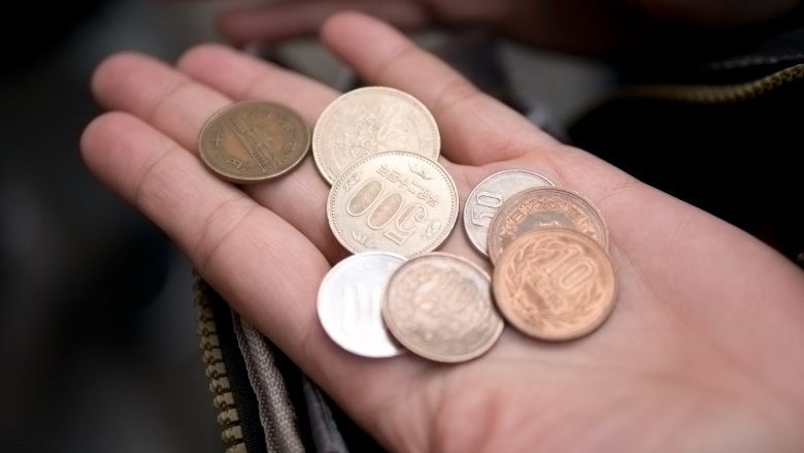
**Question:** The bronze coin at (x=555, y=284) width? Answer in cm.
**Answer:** 2

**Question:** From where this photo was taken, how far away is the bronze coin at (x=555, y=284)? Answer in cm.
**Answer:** 20

